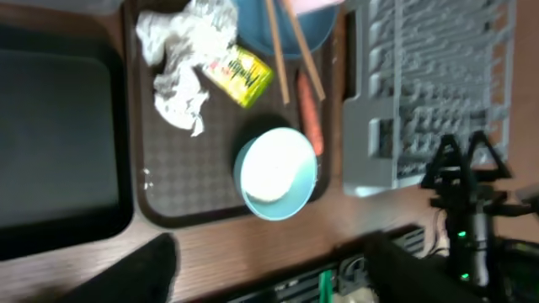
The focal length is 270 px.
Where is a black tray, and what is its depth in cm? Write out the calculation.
Pixel: (58, 126)
Opposite edges: (66, 37), (66, 246)
Span in the image = 246 − 37 = 209 px
Real span ≈ 20.0 cm
Distance from the camera = focal length × real span ÷ span in the image = 270 × 20.0 ÷ 209 = 25.8 cm
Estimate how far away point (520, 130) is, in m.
0.765
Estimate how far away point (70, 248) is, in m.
0.270
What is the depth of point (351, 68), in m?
0.470
